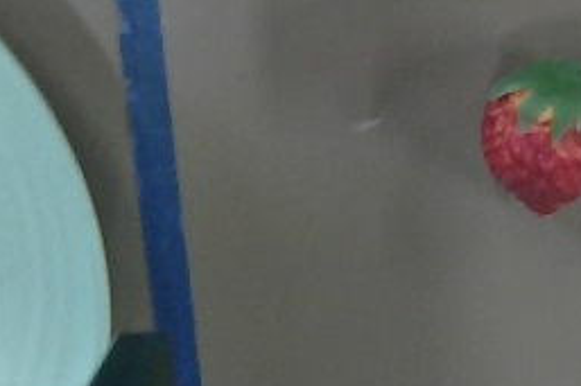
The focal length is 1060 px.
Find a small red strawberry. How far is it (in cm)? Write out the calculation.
Pixel: (552, 111)
Edge pixels: (548, 62), (548, 213)
Size in pixels = 213 − 62 = 151 px
Actual size ≈ 3.5 cm
Distance from the camera = focal length × actual size / size in pixels = 1060 × 3.5 / 151 = 24.6 cm
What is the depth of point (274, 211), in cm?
25.7
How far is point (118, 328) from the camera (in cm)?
26.1
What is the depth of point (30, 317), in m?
0.242
